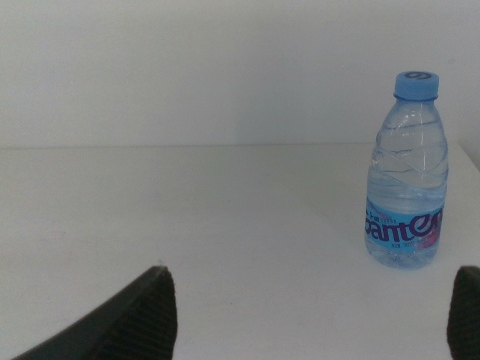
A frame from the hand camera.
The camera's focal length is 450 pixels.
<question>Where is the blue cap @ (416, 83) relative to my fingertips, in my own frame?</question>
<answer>Right: 8.8 cm, then up: 2.5 cm, then forward: 24.3 cm.</answer>
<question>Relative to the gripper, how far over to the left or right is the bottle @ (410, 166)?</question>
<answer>Right: 9.1 cm.</answer>
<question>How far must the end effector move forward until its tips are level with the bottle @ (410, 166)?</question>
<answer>About 24.5 cm.</answer>
